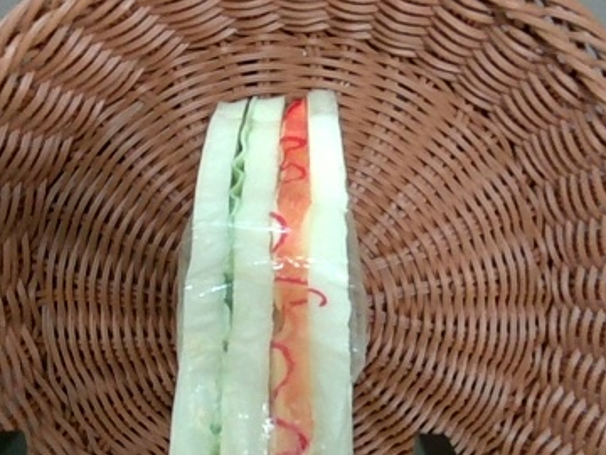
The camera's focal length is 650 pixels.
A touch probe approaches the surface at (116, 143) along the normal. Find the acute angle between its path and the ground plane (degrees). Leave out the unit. 85
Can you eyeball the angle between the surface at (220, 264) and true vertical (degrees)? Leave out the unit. 45
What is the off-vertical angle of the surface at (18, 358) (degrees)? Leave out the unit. 29
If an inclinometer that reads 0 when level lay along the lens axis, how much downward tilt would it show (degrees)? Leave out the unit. 81
